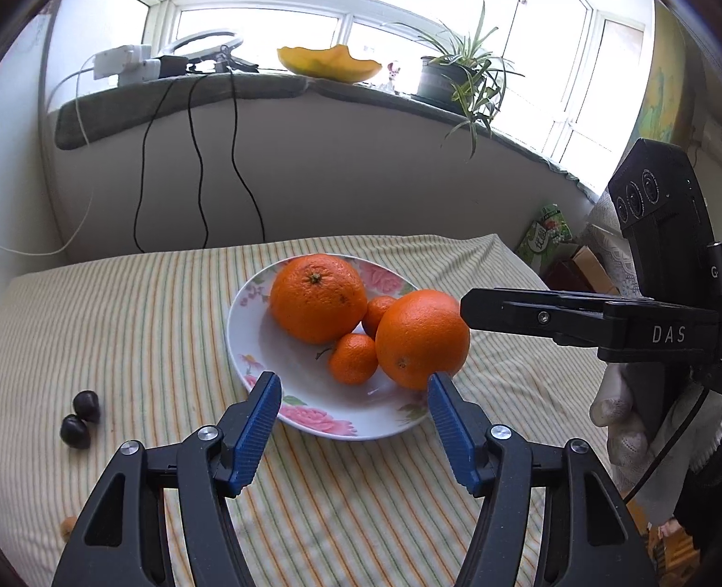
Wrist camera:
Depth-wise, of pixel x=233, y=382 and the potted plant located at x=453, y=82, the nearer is pixel x=233, y=382.
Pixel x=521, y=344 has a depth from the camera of 29.9 centimetres.
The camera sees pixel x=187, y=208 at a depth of 37.9 centimetres.
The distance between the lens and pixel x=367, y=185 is 50.6 centimetres.
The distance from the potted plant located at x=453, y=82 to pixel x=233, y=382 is 49.9 centimetres.
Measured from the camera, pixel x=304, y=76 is 33.6 centimetres away.
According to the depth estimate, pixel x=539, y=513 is 14.7 centimetres from the camera.
